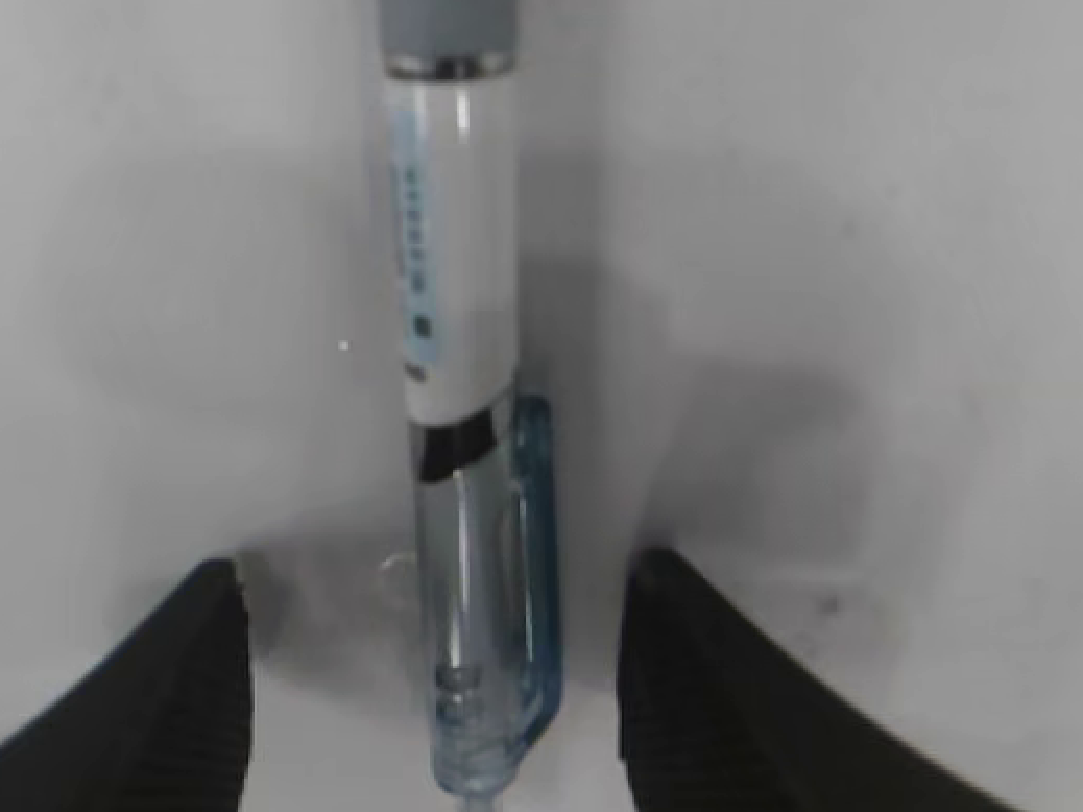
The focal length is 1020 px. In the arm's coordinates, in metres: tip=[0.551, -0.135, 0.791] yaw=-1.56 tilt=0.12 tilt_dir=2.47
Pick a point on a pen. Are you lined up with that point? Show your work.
Pen: at (455, 328)
Where the gripper would land: (430, 587)
Offset right in the image: about 0.003 m
Offset up in the image: about 0.038 m
Image right, in the arm's axes = (cos(yaw), sin(yaw)) = (cos(-1.56), sin(-1.56)) = (0.011, -1.000)
Image up, in the arm's axes = (-sin(yaw), cos(yaw)) = (1.000, 0.011)
Move = offset right * image right + offset up * image up = 0.003 * (0.011, -1.000) + 0.038 * (1.000, 0.011) = (0.038, -0.003) m
Goal = tip + move = (0.551, -0.135) + (0.038, -0.003) = (0.589, -0.138) m
Distance to move = sqrt(0.038^2 + (-0.003)^2) = 0.038 m
Lined up (within 0.02 m)? 0.038 >= 0.02, so no
